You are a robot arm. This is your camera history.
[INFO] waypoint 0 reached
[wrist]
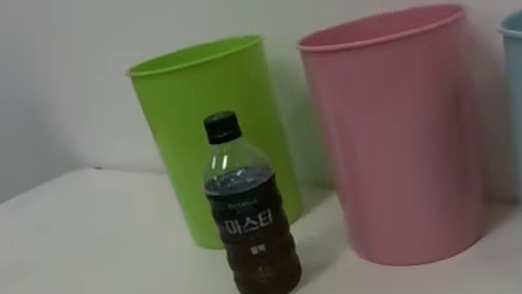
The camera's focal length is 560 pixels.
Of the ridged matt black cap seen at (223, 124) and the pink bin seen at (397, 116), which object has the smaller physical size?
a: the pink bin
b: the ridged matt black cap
b
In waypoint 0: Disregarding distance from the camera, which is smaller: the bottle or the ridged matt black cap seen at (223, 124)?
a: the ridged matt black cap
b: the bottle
a
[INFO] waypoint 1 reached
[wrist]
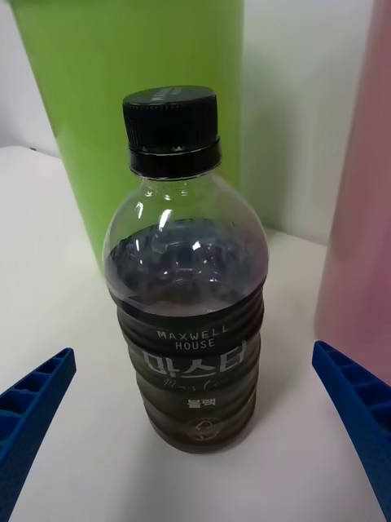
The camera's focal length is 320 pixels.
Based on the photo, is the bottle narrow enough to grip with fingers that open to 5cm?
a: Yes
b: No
b
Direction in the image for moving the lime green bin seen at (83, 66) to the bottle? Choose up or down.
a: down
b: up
a
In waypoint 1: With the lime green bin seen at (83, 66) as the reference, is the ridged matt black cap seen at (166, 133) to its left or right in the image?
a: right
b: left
a
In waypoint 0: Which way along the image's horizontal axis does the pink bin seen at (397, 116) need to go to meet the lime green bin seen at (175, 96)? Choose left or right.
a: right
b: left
b
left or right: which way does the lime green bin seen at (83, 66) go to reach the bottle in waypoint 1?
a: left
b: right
b
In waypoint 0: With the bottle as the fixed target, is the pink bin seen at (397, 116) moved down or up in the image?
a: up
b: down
b
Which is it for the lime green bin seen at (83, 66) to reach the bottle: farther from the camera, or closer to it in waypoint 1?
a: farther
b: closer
b
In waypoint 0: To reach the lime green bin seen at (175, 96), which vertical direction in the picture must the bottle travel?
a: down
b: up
b
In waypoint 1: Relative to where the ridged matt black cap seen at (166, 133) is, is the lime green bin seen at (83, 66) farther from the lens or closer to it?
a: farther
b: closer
a
